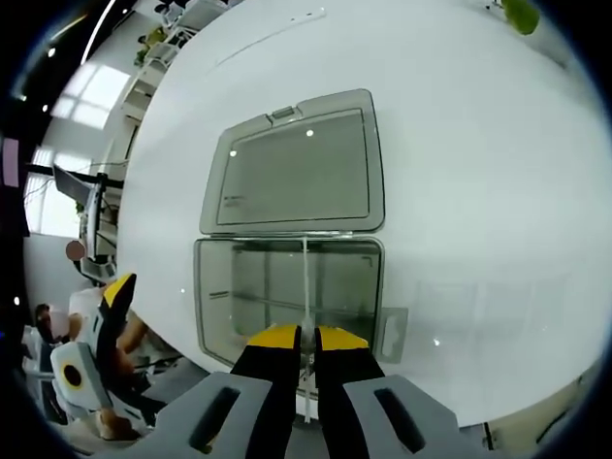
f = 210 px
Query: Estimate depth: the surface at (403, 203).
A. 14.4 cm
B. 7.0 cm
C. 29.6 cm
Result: A
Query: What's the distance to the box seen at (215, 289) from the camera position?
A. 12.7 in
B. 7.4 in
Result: B
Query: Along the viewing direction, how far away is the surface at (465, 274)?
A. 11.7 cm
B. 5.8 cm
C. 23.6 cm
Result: A
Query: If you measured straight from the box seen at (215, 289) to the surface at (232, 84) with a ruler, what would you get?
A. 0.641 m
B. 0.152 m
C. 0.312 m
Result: C
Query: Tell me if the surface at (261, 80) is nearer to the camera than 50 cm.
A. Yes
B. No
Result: A
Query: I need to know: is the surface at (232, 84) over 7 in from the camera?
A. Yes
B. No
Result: A
